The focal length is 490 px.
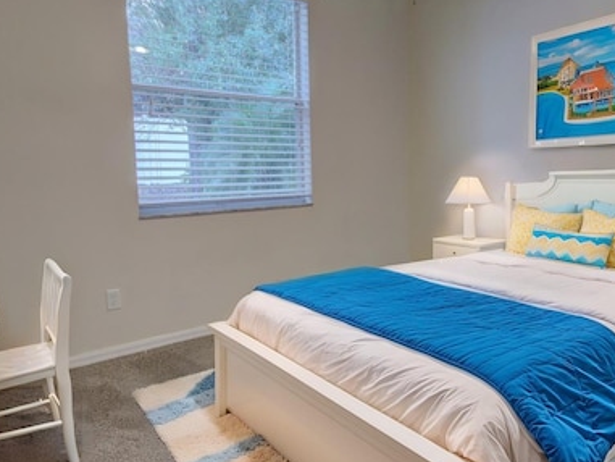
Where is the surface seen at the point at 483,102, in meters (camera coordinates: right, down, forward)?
(1.40, -1.02, 3.77)

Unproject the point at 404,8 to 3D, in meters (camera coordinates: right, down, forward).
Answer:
(0.87, -1.98, 4.28)

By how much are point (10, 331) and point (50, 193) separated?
795mm

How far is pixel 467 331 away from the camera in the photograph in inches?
65.1

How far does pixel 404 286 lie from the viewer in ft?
7.55

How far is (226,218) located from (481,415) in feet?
8.30

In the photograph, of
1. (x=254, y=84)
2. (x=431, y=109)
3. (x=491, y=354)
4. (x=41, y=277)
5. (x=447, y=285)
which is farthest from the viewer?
(x=431, y=109)

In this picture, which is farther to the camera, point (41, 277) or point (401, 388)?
point (41, 277)

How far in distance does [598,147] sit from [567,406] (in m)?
2.35

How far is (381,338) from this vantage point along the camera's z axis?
5.70 ft

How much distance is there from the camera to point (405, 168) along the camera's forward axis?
14.7 feet

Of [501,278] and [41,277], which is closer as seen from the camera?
[501,278]

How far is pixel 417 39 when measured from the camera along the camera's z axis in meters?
4.29

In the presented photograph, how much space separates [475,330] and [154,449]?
54.9 inches

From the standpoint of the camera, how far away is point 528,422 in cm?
125

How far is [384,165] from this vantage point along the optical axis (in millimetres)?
4301

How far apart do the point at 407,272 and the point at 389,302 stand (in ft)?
2.16

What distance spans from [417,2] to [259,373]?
359 centimetres

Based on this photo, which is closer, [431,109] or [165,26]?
[165,26]

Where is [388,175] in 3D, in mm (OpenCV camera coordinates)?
(733, -499, 4339)

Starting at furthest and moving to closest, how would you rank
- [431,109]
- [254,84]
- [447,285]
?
[431,109] → [254,84] → [447,285]

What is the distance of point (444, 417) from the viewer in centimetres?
132

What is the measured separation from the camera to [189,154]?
331 centimetres
